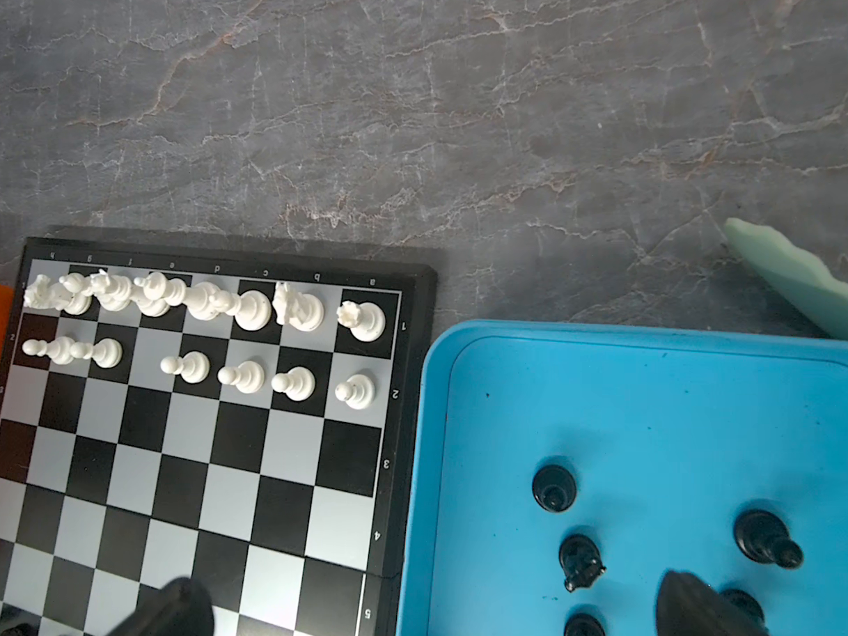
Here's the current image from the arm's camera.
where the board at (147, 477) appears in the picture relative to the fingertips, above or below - above
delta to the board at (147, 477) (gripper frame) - 15.4 centimeters left; 9.7 centimeters down; 13.6 centimeters forward
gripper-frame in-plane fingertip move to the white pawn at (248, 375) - 9.1 centimeters left; 4.0 centimeters down
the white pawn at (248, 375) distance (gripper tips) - 17.5 centimeters
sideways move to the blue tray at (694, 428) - 11.8 centimeters right
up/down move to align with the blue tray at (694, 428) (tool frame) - 4.1 centimeters down
